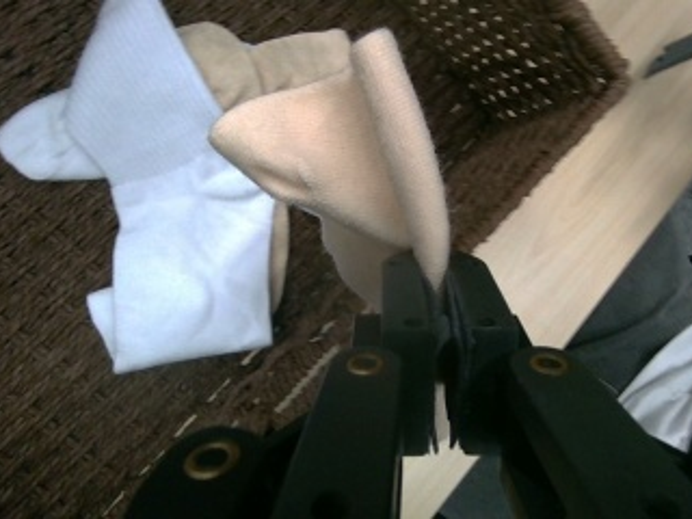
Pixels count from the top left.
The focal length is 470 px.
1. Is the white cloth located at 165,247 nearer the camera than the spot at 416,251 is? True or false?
False
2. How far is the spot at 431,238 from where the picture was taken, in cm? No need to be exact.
~10 centimeters
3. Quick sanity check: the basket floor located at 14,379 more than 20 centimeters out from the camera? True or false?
True
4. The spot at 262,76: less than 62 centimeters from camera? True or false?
True
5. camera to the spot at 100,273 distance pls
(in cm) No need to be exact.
~26 centimeters
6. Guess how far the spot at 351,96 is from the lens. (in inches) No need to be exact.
~4 inches
